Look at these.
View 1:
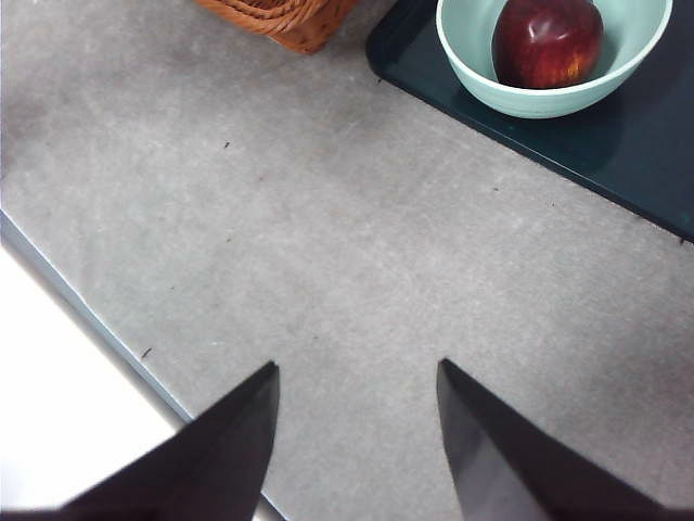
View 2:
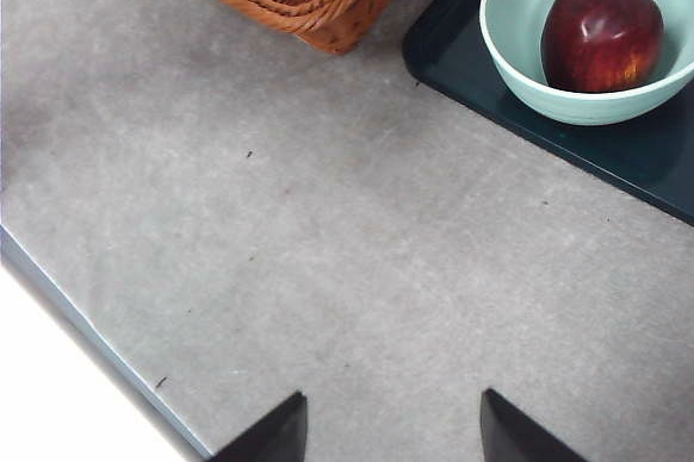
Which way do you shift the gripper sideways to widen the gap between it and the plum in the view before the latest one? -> left
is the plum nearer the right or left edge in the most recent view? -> right
